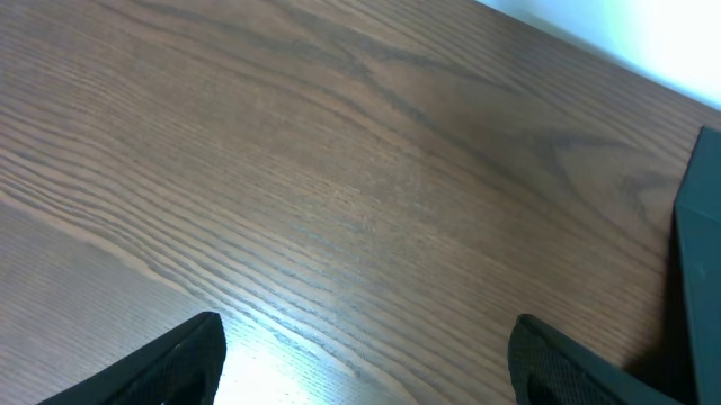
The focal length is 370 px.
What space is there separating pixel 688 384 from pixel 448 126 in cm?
30.2

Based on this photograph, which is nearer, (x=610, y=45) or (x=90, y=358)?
(x=90, y=358)

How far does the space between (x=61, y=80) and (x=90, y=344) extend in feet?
0.79

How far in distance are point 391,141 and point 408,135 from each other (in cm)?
1.6

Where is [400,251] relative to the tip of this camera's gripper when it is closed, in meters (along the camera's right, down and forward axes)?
(0.033, 0.008, 0.225)

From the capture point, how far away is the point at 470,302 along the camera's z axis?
31.7 centimetres

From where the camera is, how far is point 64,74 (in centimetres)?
33.5

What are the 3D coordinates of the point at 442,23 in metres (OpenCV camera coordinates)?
(0.074, -0.169, 0.341)

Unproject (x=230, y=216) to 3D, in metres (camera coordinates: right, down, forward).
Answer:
(-0.117, 0.012, 0.323)

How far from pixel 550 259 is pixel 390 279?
142 mm

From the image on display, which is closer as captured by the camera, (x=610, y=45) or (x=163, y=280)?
(x=163, y=280)

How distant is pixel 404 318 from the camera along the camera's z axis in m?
0.32

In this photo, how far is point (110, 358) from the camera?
311 mm

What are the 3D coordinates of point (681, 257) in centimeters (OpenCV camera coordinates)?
(25.9, 4.4, 29.5)

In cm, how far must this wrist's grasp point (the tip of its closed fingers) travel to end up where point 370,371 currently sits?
24.2

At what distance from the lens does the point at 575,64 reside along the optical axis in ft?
1.11

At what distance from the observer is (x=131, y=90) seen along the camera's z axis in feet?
1.09

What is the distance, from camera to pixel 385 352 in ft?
1.02

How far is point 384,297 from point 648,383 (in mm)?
237

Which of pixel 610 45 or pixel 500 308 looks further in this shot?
pixel 610 45

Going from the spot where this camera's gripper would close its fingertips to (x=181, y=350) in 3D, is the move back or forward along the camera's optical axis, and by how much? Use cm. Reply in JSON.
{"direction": "back", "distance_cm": 1.9}

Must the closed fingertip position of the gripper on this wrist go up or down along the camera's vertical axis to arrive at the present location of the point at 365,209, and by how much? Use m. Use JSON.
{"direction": "up", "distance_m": 0.028}

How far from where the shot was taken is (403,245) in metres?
0.32

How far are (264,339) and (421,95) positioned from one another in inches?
10.13

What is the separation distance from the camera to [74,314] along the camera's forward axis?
1.033ft
